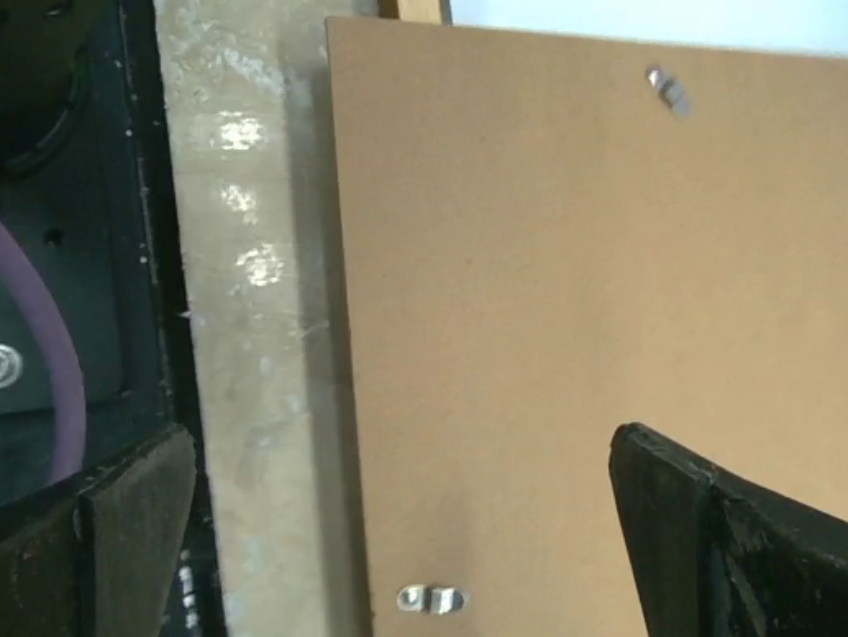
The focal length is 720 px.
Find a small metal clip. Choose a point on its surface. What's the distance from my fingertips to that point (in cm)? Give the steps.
Where the fingertips would meet: pixel (402, 438), depth ≈ 15.0 cm
Small metal clip: pixel (438, 600), depth ≈ 24.3 cm
Forward = object depth − fingertip depth = 24.3 − 15.0 = 9.3 cm
Right of the fingertips ≈ 1.1 cm
Down from the fingertips ≈ 6.5 cm
Distance = √(forward² + right² + down²) = √(9.3² + 1.1² + 6.5²) = 11.4 cm
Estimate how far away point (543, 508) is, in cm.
25.9
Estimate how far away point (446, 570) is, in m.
0.250
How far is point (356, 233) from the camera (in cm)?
23.8
